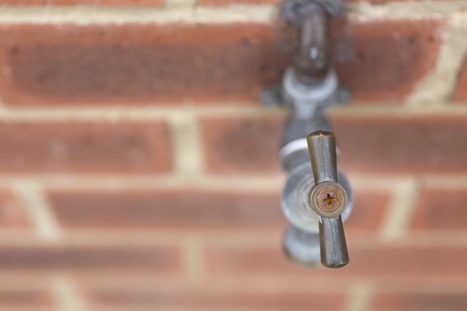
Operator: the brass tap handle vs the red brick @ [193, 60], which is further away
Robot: the red brick
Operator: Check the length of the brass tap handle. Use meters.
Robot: 0.052 meters
